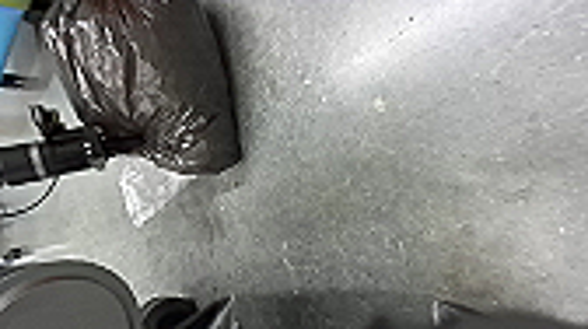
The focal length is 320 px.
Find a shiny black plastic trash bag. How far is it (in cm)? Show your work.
Location: (134, 47)
Edge pixels: (68, 87), (225, 87)
Size in pixels = 225 − 68 = 157 px
True size ≈ 22.8 cm
Distance = focal length × true size / size in pixels = 320 × 22.8 / 157 = 46.5 cm
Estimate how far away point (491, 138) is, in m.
0.328
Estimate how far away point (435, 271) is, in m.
0.374
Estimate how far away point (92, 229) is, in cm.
99.8
